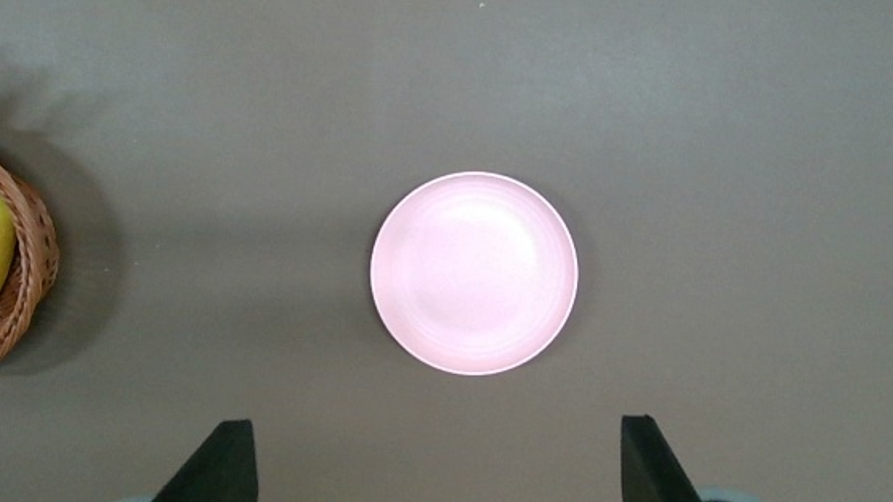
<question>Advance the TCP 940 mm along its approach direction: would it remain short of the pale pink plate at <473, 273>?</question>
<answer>No.</answer>
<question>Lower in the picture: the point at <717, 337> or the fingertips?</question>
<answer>The fingertips.</answer>
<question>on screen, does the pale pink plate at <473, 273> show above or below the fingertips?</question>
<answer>Above.</answer>
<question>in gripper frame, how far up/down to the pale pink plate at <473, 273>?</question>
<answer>59 mm down.</answer>
